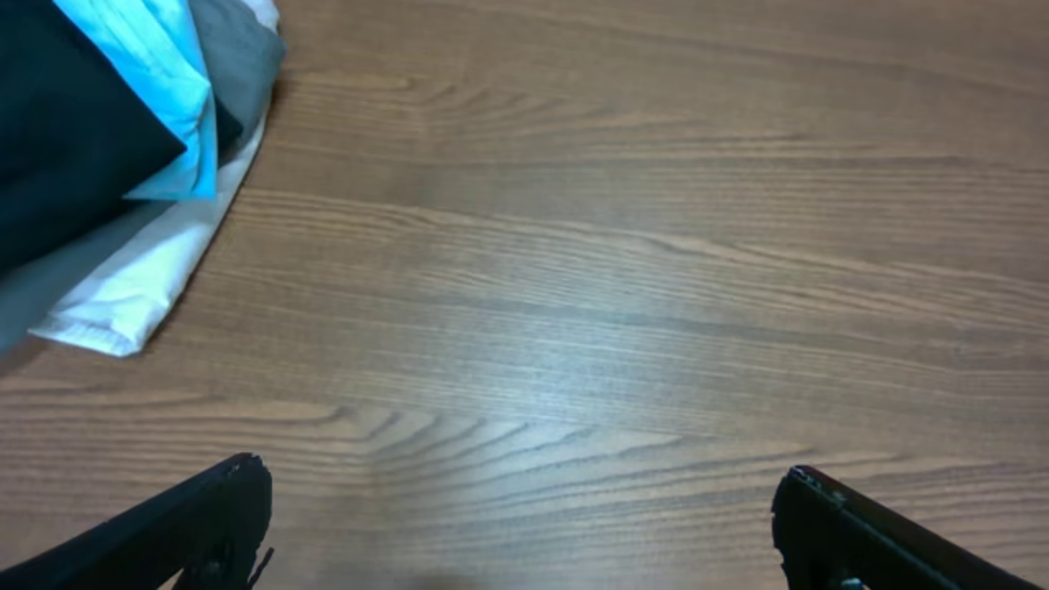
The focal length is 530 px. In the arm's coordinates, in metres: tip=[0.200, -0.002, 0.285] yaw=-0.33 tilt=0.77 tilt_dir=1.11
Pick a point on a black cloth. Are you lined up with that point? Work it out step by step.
Black cloth: at (86, 140)
Spot straight below the gripper: (470, 469)
Error right in the image ≈ -0.210 m
Error up in the image ≈ 0.163 m
Image right, in the arm's axes = (cos(yaw), sin(yaw)) = (cos(-0.33), sin(-0.33)) = (0.946, -0.324)
Image up, in the arm's axes = (-sin(yaw), cos(yaw)) = (0.324, 0.946)
Move = error right · image right + error up · image up = -0.210 · (0.946, -0.324) + 0.163 · (0.324, 0.946) = (-0.146, 0.222) m
Goal = tip + move = (0.200, -0.002) + (-0.146, 0.222) = (0.054, 0.220) m
Length of the move = √((-0.146)² + 0.222²) = 0.266 m
Lined up (within 0.02 m)? 0.266 ≥ 0.02, so no
